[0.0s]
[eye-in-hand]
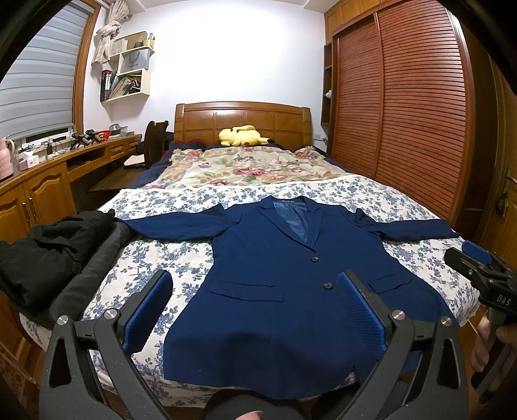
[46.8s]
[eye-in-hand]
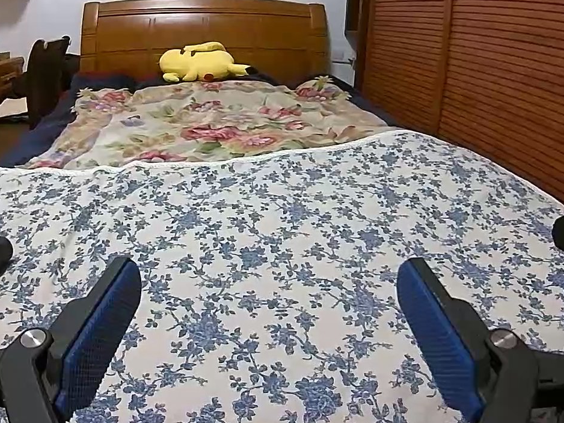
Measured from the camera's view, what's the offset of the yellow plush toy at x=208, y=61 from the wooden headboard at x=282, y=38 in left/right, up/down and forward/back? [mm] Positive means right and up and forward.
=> [-377, -216, -253]
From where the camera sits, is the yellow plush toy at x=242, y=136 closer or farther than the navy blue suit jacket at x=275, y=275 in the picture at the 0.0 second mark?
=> farther
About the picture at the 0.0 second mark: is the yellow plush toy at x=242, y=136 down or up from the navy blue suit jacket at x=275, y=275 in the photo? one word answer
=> up
